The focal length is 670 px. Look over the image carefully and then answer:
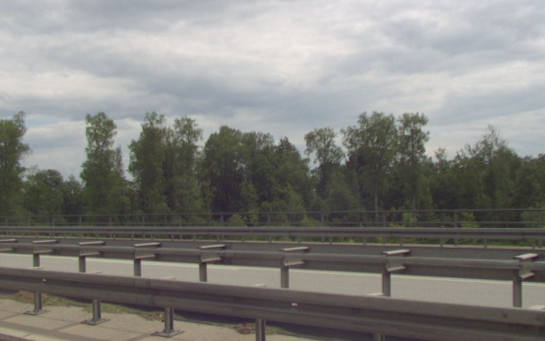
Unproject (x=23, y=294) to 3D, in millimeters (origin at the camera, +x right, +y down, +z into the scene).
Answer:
(-3352, 1621, 8646)

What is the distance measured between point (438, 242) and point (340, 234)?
343 centimetres

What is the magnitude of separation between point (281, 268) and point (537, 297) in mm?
3895

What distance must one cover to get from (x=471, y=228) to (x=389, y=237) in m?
2.48

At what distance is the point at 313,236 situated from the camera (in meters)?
23.1

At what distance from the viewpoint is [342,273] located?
7.76 metres

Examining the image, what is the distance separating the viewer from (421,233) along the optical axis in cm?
2067

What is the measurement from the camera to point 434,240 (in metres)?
20.5

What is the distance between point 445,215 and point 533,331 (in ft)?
56.7

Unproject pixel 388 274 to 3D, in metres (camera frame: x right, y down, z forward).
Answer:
(1.27, 1.12, 7.47)

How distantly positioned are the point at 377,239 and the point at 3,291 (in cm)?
1466

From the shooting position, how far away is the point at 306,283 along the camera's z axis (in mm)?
11939

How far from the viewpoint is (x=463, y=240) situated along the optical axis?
19.9m

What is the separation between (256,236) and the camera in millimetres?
24625

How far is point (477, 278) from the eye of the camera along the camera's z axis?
689 centimetres

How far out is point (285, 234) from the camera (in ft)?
78.2

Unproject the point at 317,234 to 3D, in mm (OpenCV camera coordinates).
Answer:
(1520, 2174, 22982)
